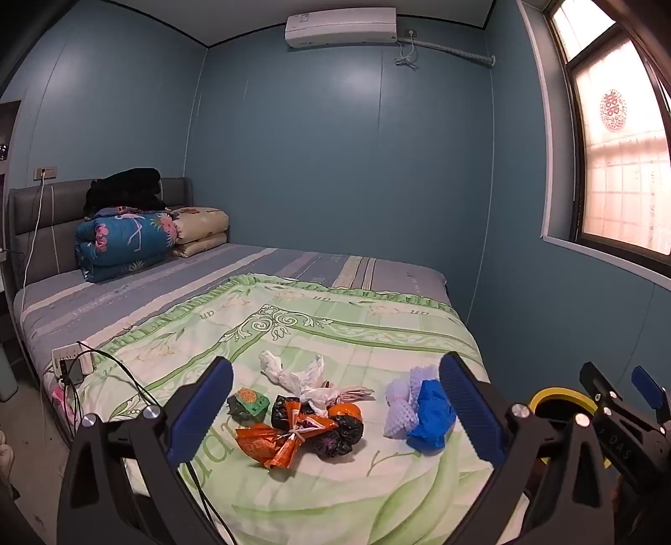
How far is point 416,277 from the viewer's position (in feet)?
4.815

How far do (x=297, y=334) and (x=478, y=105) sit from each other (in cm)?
194.8

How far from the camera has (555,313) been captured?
0.688 m

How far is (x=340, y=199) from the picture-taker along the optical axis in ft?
5.942

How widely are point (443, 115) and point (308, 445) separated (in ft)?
6.525

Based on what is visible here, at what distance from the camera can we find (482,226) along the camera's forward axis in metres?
1.587

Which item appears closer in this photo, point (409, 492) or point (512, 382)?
point (409, 492)

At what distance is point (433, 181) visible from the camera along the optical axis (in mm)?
1599

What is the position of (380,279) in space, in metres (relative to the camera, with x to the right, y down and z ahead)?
(0.237, -0.026, 1.344)

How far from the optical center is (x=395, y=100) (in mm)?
1484

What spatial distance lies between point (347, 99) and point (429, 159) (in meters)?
0.766

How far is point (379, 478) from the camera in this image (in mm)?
287

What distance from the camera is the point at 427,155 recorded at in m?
1.556

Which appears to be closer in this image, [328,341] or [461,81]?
[328,341]

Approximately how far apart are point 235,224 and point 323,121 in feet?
3.731

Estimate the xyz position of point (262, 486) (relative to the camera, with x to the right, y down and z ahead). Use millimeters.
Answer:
(-100, 277, 262)

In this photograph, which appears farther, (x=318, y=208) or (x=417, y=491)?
(x=318, y=208)
